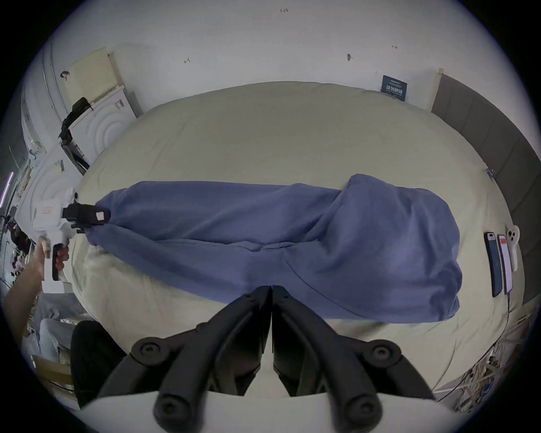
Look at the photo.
| estimated 3D distance, the spot at pixel (170, 112) to the spot at pixel (293, 77) | 69.8cm. |
| how much farther the spot at pixel (293, 77) is than the spot at pixel (269, 150) | 39.8cm. |
| range delta the spot at pixel (170, 112) minus the spot at pixel (303, 165) | 35.2cm. |
| camera depth of the spot at pixel (135, 252) | 18.3cm. |
| distance camera to the spot at pixel (178, 216) | 20.6cm. |
| distance from camera to the spot at pixel (257, 180) | 23.8cm. |
| distance the spot at pixel (303, 165) to the spot at pixel (178, 216) | 20.7cm. |
| direct distance the spot at pixel (257, 180)–the spot at pixel (269, 150) | 7.9cm. |
